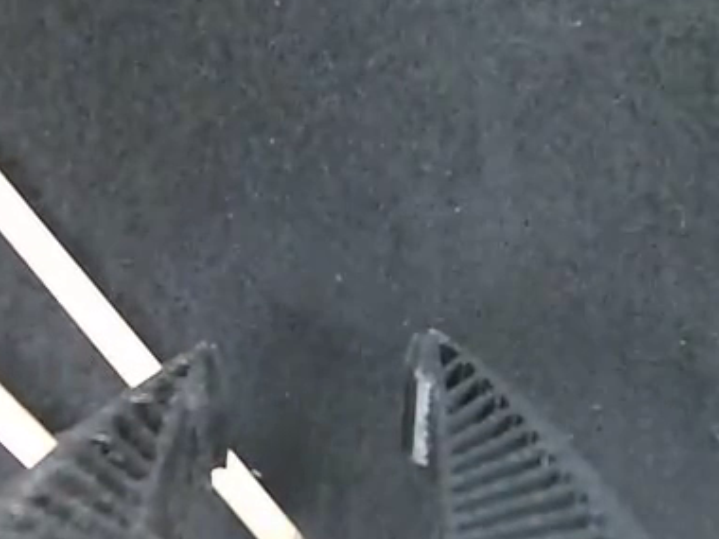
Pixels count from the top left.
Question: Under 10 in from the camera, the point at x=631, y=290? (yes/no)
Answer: yes

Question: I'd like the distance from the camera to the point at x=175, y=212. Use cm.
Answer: Depth: 14.2 cm.

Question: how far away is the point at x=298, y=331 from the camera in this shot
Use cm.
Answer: Close to 14.4 cm.

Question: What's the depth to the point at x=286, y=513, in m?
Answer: It's about 0.143 m away.

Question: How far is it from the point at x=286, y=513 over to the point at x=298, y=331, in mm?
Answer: I'd say 30 mm.

